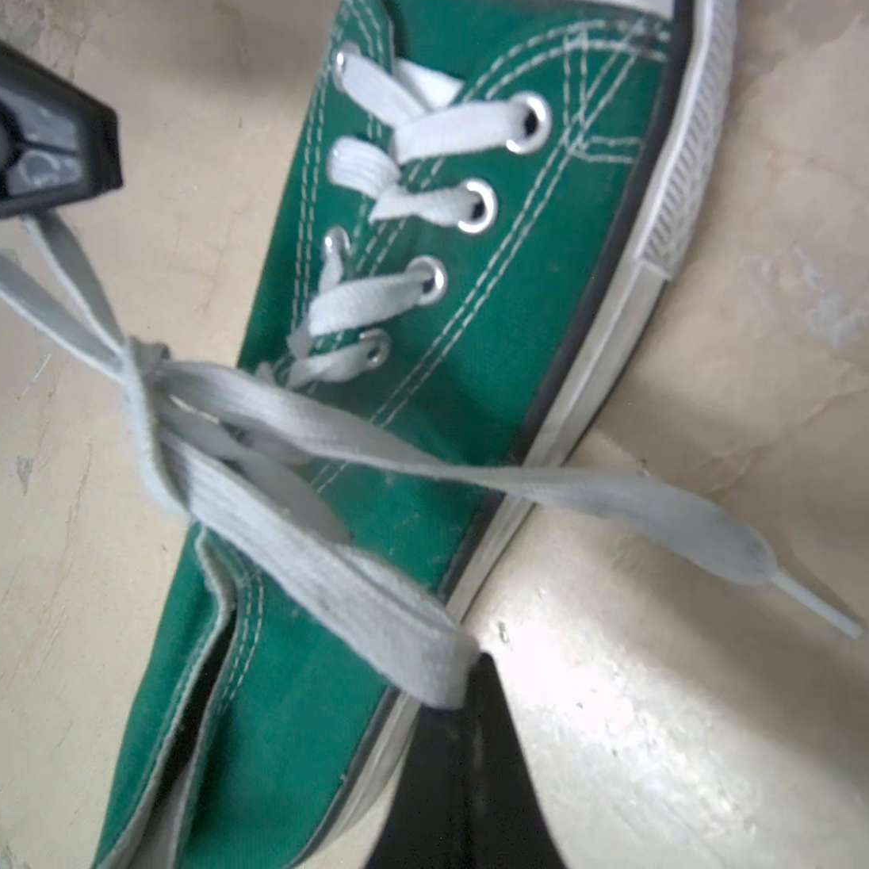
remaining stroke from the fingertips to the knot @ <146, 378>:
0.024 meters
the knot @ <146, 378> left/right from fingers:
left 0.055 meters
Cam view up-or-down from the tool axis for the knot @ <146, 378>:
up
